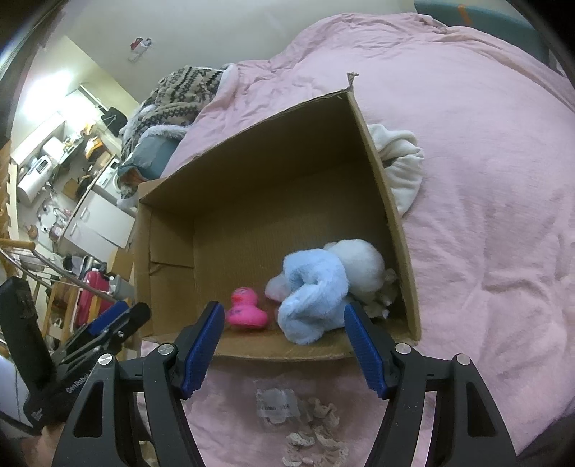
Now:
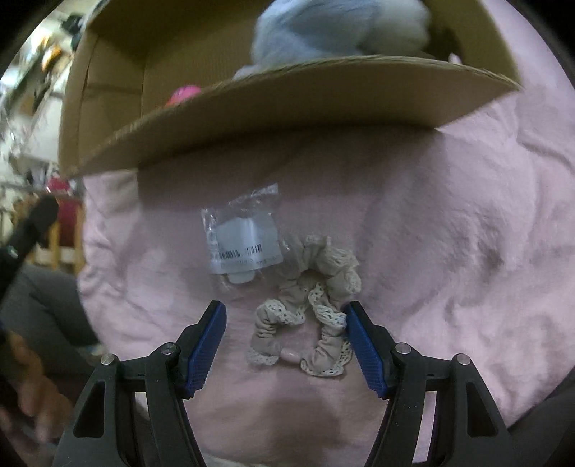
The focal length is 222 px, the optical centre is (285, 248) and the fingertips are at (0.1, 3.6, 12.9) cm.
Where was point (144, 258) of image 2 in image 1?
[207, 399]
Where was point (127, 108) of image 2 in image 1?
[184, 281]
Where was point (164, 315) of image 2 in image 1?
[223, 436]
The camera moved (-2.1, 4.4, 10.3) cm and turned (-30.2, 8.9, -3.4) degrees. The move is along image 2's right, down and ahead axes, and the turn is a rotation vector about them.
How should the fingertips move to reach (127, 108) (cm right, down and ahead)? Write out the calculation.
In image 1: (184, 281)
Lens distortion: too large to triangulate
Estimated depth: about 15.1 cm
Right of the camera: about -16.6 cm
Down from the camera: about -14.8 cm
From the fingertips = (right, down, depth) - fingertips = (-16.6, -14.8, 15.1) - (0.1, 3.6, 12.9) = (-16.7, -18.4, 2.2) cm
Between the fingers? no
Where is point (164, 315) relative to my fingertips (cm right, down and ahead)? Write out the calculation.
In image 1: (223, 436)
Lens distortion: too large to triangulate
Estimated depth: about 15.7 cm
Right of the camera: about -10.0 cm
Down from the camera: about 5.5 cm
From the fingertips = (right, down, depth) - fingertips = (-10.0, 5.5, 15.7) - (0.1, 3.6, 12.9) = (-10.1, 1.9, 2.8) cm
Between the fingers? no
